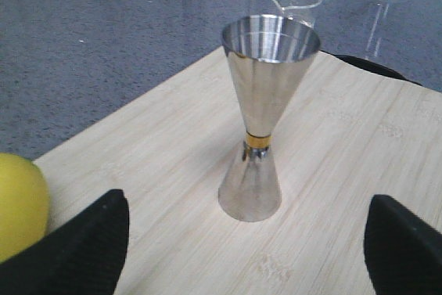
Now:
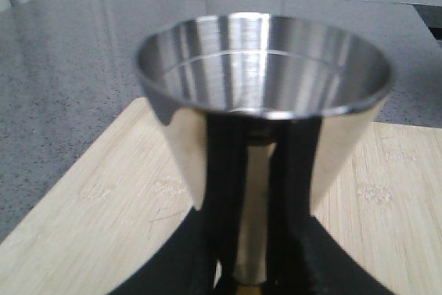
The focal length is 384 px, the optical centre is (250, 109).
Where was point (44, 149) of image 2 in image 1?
[186, 47]
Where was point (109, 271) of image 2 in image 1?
[206, 117]
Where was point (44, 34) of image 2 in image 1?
out of view
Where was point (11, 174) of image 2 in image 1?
[164, 56]
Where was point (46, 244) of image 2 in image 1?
[177, 94]
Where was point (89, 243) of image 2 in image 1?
[199, 101]
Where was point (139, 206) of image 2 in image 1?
[232, 91]
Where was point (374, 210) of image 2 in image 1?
[385, 139]
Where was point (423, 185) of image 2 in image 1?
[435, 137]
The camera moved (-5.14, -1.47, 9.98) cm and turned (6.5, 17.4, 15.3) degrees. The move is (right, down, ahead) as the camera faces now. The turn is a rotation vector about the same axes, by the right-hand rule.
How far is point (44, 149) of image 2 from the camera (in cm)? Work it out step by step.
Same point in image 1: (186, 47)
Lens distortion: small
Without the rotation = (186, 47) rotated by (-6.5, -17.4, -15.3) degrees = (48, 124)
Shift in y = 124 - 149 = -25 px
Pixels from centre = 124 - 109 = 15 px
Depth = (focal length * move down - pixels from centre * move ahead) / shift = (384 * (-1.47) - 15 * 9.98) / (-25) = (-564.48 - 149.7) / (-25) = -714.18 / (-25) = 28.6 cm
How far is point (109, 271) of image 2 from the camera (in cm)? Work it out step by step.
Same point in image 1: (206, 117)
Lens distortion: small
Without the rotation = (206, 117) rotated by (-6.5, -17.4, -15.3) degrees = (90, 192)
Shift in y = 192 - 271 = -79 px
Pixels from centre = 192 - 109 = 83 px
Depth = (focal length * move down - pixels from centre * move ahead) / shift = (384 * (-1.47) - 83 * 9.98) / (-79) = (-564.48 - 828.34) / (-79) = -1392.82 / (-79) = 17.6 cm
